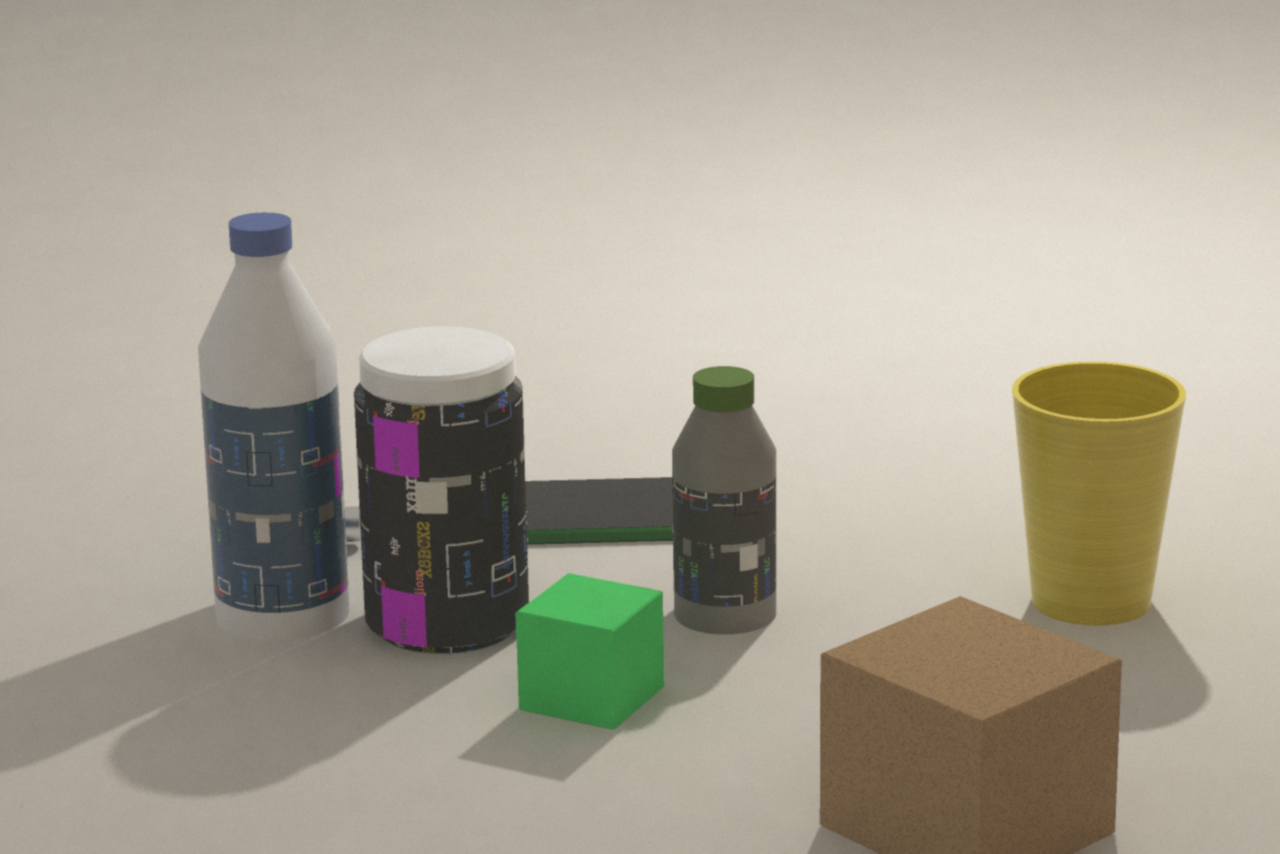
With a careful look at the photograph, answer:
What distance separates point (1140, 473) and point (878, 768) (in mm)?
270

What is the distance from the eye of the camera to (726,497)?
5.307 feet

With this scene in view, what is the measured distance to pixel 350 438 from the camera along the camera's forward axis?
6.241ft

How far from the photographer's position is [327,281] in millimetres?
2167

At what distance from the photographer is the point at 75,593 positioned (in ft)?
5.588

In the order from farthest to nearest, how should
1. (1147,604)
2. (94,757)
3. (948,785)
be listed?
(1147,604)
(94,757)
(948,785)

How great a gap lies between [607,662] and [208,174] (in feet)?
3.140

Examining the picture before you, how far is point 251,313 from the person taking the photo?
159.7cm

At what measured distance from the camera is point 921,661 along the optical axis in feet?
4.644

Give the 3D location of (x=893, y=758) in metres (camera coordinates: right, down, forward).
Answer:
(0.107, 0.139, 1.407)

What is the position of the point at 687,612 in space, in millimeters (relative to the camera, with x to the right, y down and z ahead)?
(23, 91, 1649)

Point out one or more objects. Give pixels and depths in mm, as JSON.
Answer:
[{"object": "cube", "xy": [590, 650], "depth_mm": 1537}]

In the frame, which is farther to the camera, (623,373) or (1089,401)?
(623,373)

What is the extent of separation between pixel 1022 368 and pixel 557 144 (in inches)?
22.53

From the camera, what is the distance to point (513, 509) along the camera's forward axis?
5.305 ft

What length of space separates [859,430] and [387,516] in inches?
15.26

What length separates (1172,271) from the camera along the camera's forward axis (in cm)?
215.9

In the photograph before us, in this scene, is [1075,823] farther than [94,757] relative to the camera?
No
